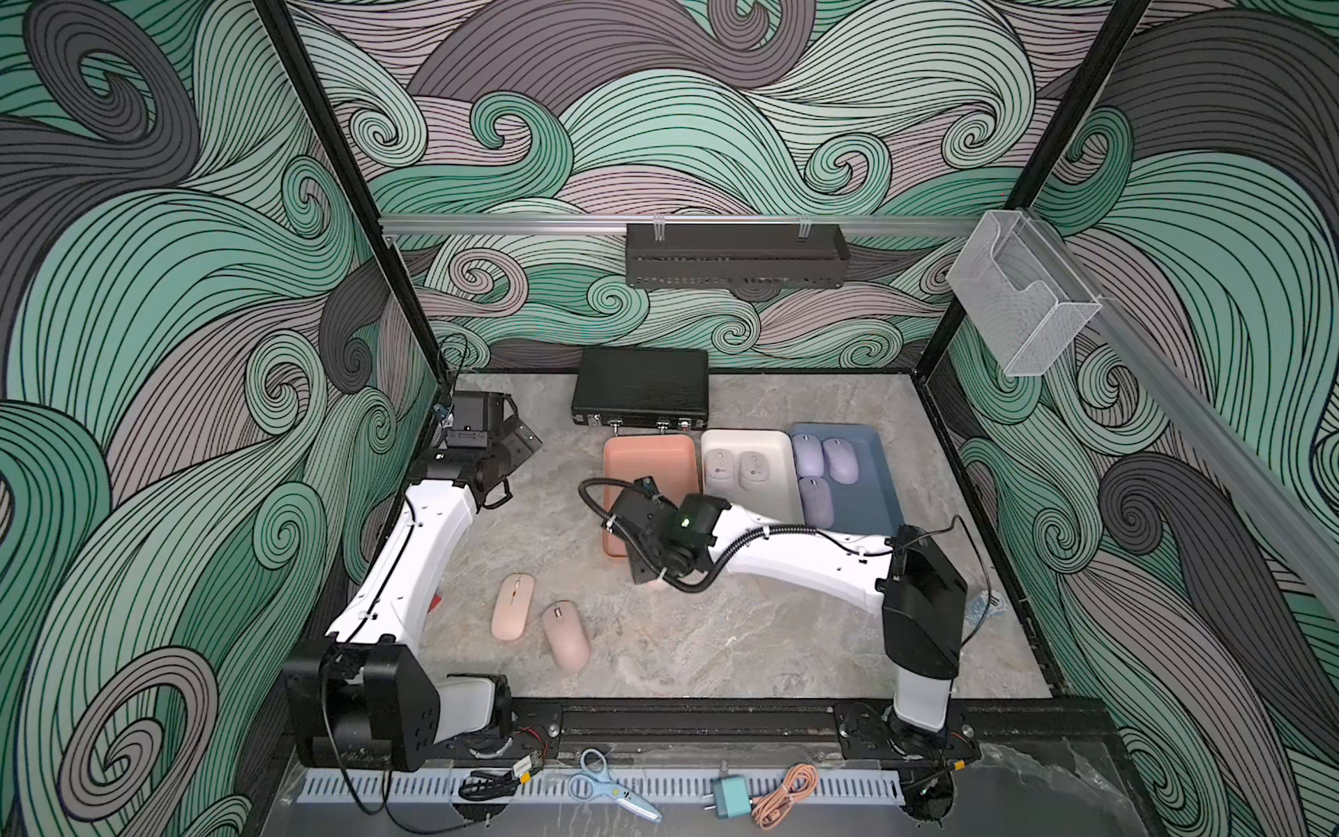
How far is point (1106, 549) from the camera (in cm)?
77.3
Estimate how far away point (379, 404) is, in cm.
102.0
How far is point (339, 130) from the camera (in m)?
0.851
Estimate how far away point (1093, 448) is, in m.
0.795
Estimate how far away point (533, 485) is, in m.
1.036
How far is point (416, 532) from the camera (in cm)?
49.3
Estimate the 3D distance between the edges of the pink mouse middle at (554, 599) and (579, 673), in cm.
11.9
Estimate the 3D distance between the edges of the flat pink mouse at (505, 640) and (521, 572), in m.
0.109
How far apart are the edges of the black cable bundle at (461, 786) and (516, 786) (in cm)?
8.7
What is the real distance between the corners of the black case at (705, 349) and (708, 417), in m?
0.212
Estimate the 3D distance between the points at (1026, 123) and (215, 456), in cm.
131.6
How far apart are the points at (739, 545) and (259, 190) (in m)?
0.814
